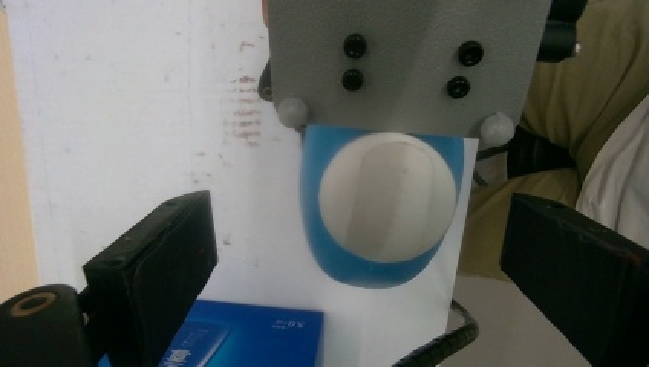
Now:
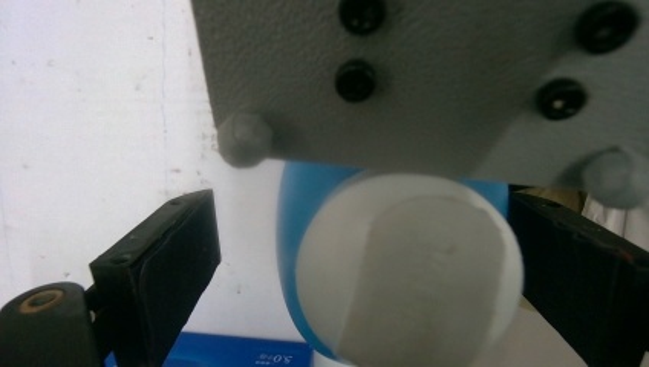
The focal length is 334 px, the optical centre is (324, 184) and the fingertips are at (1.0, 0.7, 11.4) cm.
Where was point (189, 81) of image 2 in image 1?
[212, 73]
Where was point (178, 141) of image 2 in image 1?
[202, 127]
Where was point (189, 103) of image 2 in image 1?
[212, 92]
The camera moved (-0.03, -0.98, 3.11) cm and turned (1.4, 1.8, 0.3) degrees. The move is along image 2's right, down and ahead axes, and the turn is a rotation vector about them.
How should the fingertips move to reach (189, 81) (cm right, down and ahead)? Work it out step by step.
In image 1: (212, 73)
Lens distortion: small
With the camera's turn undone = (212, 73) rotated by (-1.4, -1.8, -0.3) degrees = (201, 81)
Shift in x = 201 - 189 = 12 px
Pixels from centre = 201 - 324 = -123 px
Depth = (focal length * move right - pixels from centre * move ahead) / shift = (334 * (-0.03) - (-123) * 3.11) / 12 = (-10.02 - (-382.53)) / 12 = 372.51 / 12 = 31.0 cm
Right of the camera ~ -12.8 cm
Down from the camera ~ -9.7 cm
Offset = (right, down, depth) - fingertips = (-12.8, -9.7, 31.0) - (1.0, 0.7, 11.4) = (-13.8, -10.4, 19.6) cm
Between the fingers? no
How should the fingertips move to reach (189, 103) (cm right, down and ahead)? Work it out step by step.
In image 1: (212, 92)
Lens distortion: small, but there's too little parallax to triangulate reliably
Estimated depth ~ 31.4 cm
Right of the camera ~ -12.9 cm
Down from the camera ~ -7.7 cm
Offset = (right, down, depth) - fingertips = (-12.9, -7.7, 31.4) - (1.0, 0.7, 11.4) = (-13.9, -8.4, 20.0) cm
Between the fingers? no
